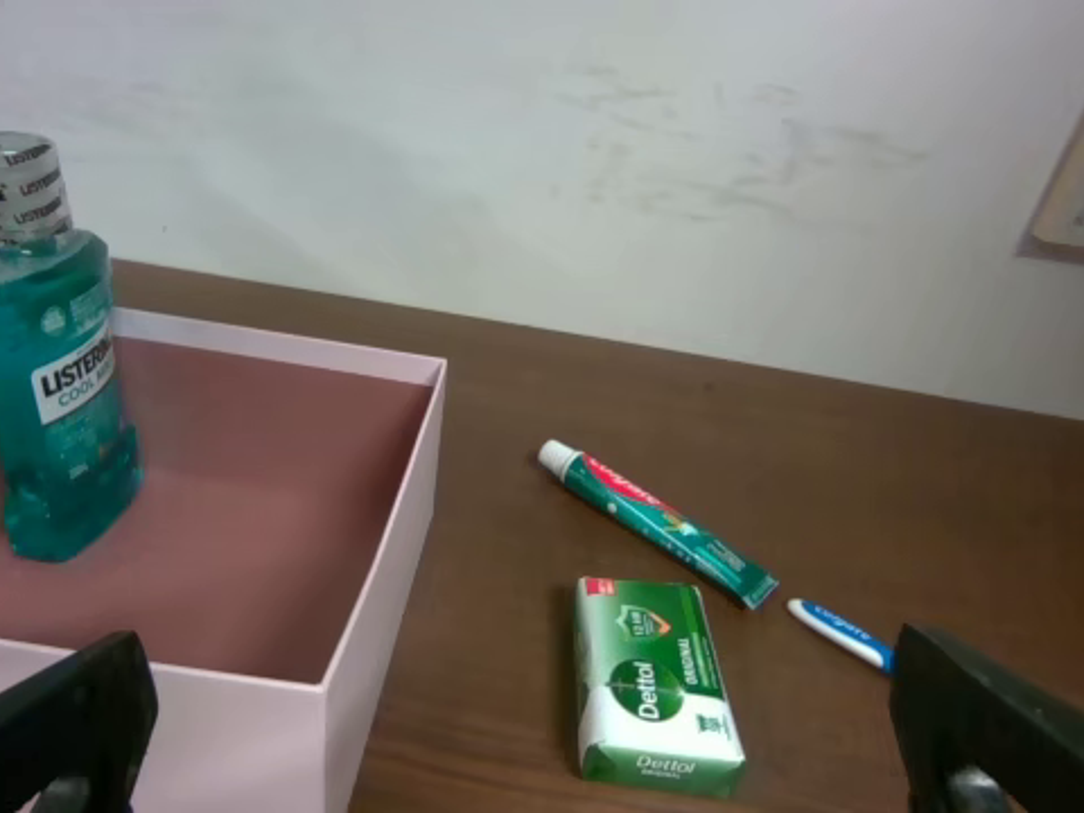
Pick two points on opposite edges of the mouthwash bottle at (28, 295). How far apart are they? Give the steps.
Real size ≈ 17.6 cm
Edge pixels: (3, 134), (69, 558)
Size in pixels = √((69 − 3)² + (558 − 134)²) = 429 px
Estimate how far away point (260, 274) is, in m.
0.637
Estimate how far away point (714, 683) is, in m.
0.280
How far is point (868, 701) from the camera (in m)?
0.317
